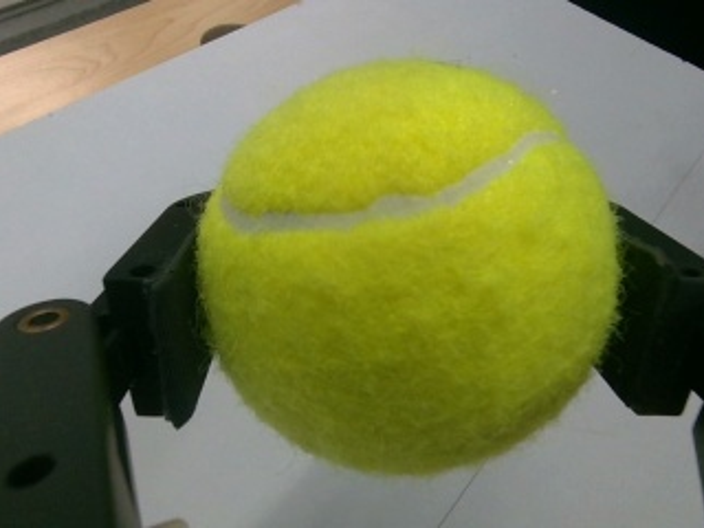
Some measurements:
Question: Looking at this photo, what's the depth of the surface at <5, 36>?
[A] 53.9 inches [B] 20.8 inches [C] 33.5 inches [D] 86.9 inches
Answer: [A]

Question: Find the depth of the held ball seen at <410, 265>.
[A] 1.2 inches [B] 2.4 inches
Answer: [B]

Question: Is it the surface at <656, 67> or the surface at <141, 394> that's closer to the camera?
[A] the surface at <141, 394> [B] the surface at <656, 67>
Answer: [A]

